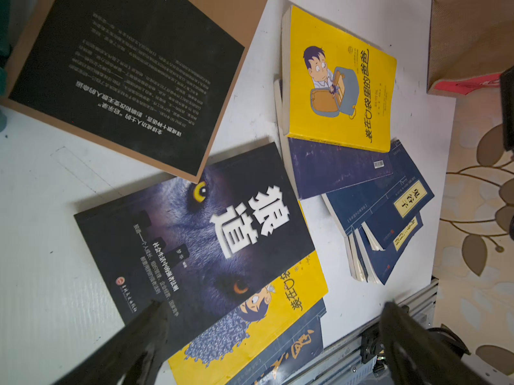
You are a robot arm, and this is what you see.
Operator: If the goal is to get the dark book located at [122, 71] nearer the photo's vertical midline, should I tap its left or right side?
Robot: left
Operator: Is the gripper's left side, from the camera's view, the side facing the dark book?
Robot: yes
